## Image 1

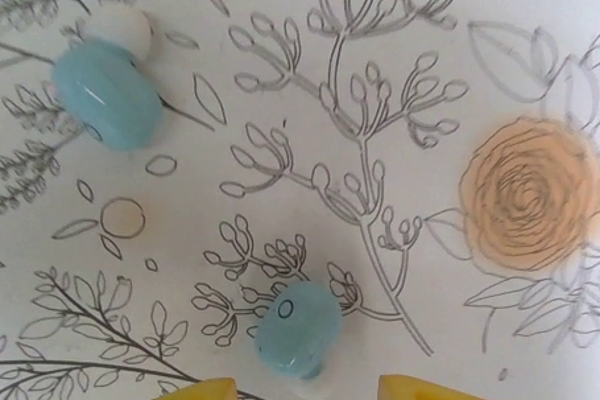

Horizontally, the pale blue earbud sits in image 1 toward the left.
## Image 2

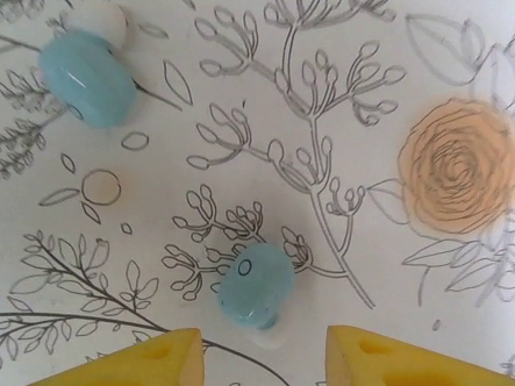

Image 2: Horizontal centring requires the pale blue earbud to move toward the right.
